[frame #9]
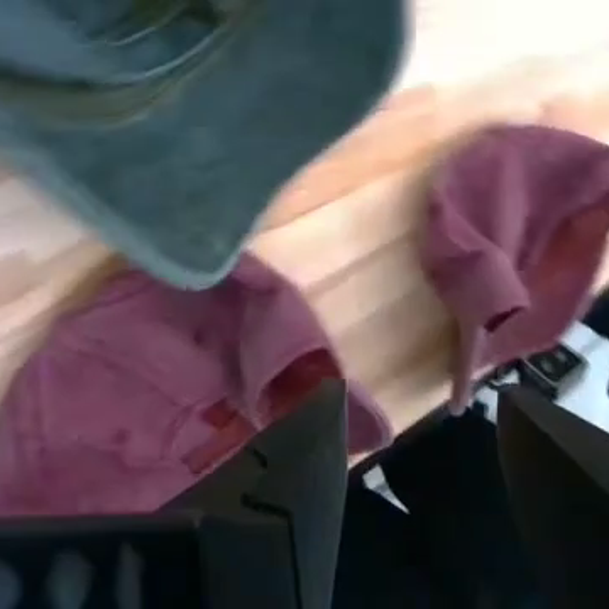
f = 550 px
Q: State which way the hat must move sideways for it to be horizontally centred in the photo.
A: left
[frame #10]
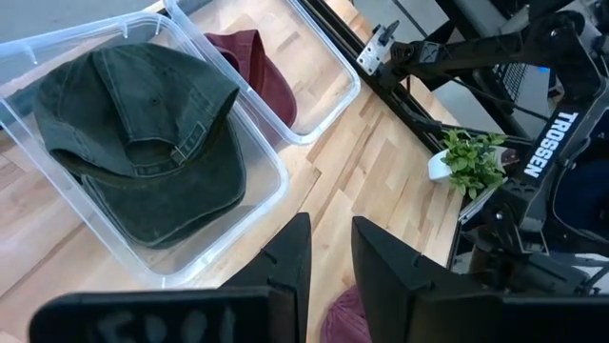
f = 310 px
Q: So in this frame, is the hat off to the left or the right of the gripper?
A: left
